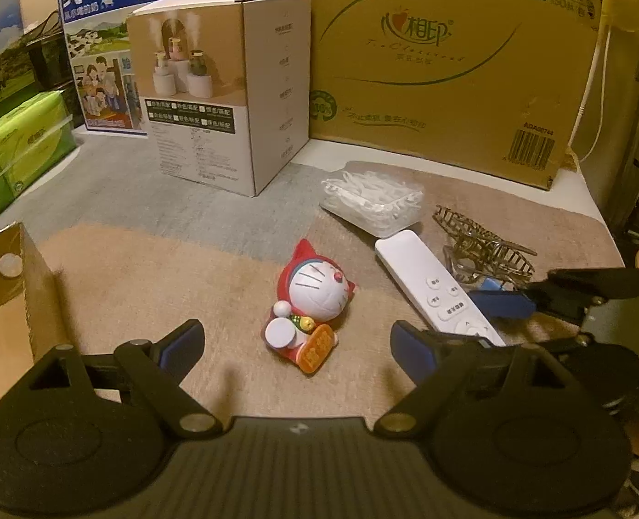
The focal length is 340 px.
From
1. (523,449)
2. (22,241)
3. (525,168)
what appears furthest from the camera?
(525,168)

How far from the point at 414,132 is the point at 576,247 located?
22.5 cm

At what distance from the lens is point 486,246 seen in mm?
250

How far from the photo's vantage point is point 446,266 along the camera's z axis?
268 mm

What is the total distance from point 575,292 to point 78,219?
0.420 metres

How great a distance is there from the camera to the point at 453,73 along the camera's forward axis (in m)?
0.300

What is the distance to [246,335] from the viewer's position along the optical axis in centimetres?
21.5

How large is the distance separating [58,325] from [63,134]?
0.316 m

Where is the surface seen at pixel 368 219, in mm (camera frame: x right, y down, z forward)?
(38, -31, 261)

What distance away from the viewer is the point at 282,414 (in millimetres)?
180

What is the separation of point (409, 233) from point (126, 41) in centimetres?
38.8

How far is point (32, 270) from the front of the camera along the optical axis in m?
0.175

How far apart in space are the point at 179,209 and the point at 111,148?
19.5 centimetres

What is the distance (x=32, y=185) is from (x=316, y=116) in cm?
37.9

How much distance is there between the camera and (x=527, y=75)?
0.895ft

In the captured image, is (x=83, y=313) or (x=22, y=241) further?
(x=83, y=313)

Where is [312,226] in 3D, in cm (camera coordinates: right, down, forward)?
(-0.6, -2.8, 29.2)

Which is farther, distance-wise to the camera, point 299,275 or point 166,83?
point 166,83

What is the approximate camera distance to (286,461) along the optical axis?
5.2cm

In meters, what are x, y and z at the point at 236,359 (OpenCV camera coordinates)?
(-0.050, 0.063, 0.202)

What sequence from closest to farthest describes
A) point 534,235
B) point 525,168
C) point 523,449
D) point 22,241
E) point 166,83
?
point 523,449 → point 22,241 → point 166,83 → point 534,235 → point 525,168

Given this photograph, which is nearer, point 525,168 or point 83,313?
point 83,313

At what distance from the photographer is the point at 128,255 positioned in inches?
10.04
